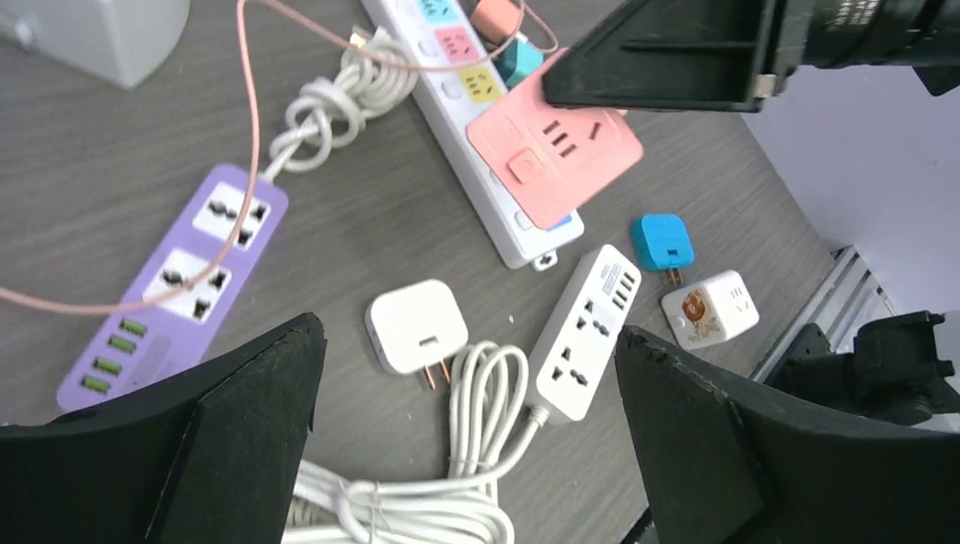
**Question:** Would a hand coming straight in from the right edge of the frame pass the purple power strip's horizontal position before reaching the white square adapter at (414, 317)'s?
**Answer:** No.

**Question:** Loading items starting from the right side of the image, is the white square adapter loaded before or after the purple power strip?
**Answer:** Before.

